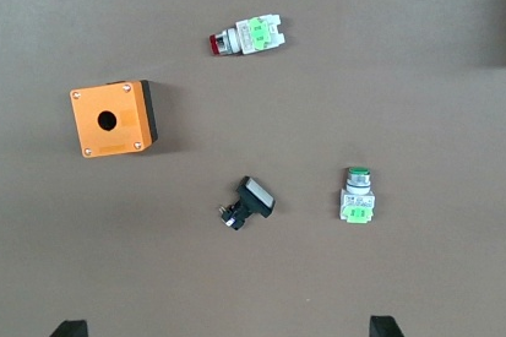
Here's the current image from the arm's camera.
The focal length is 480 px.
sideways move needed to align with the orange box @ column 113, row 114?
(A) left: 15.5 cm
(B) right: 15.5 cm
(A)
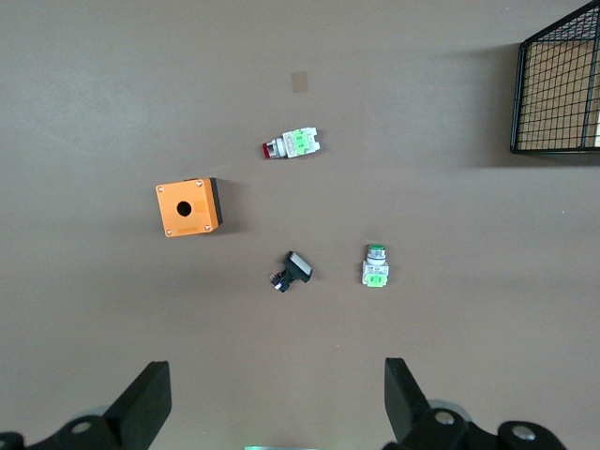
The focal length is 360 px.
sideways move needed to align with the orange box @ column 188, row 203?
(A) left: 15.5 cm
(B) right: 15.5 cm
(A)
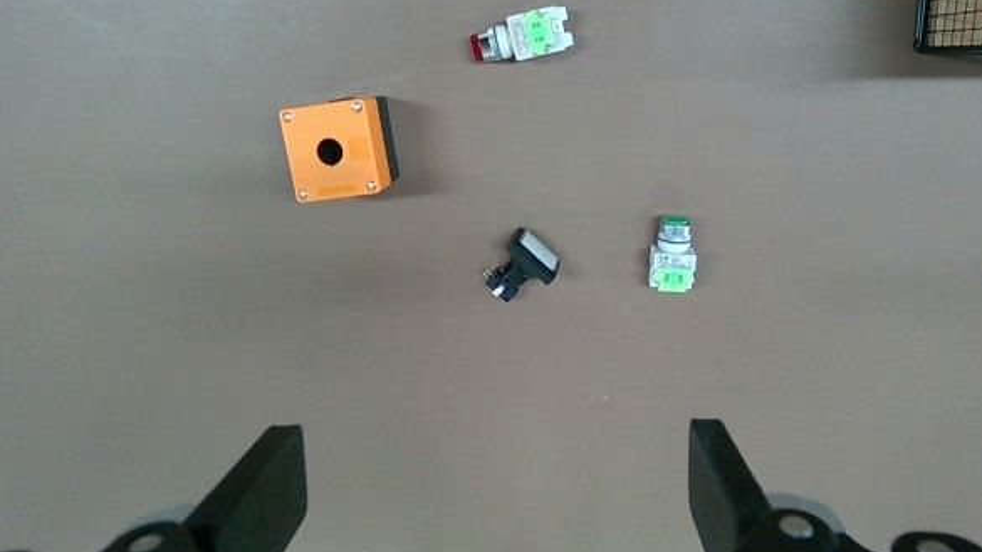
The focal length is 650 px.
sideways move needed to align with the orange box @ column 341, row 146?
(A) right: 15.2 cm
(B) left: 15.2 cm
(B)
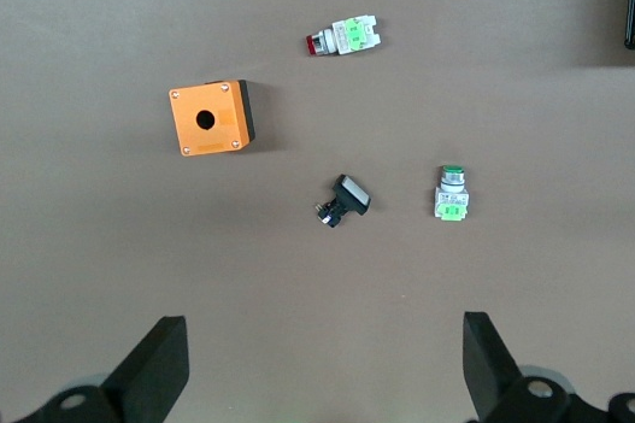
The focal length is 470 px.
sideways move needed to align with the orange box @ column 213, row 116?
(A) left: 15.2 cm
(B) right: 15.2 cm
(A)
